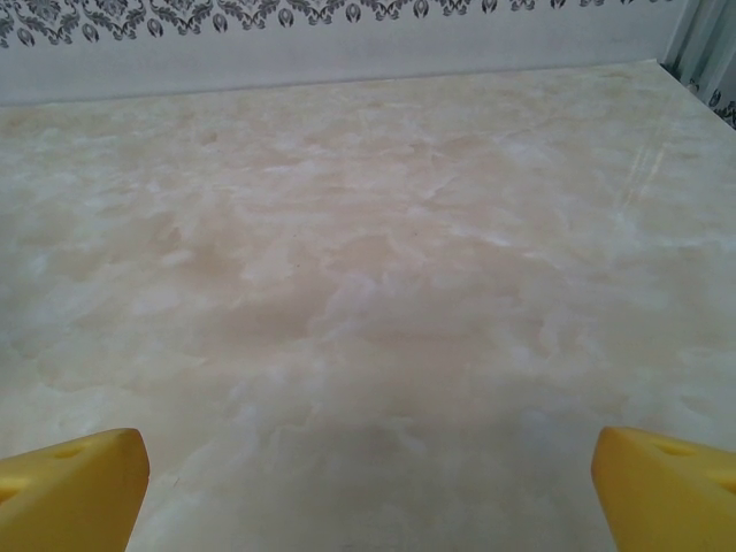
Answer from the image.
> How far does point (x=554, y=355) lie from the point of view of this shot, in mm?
~193 millimetres
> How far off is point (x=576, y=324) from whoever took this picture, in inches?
~8.0 inches
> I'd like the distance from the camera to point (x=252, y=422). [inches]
~7.1 inches
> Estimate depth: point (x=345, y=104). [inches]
~14.4 inches
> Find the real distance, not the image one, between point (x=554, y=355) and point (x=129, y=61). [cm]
~44.9 centimetres
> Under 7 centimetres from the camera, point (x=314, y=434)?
no
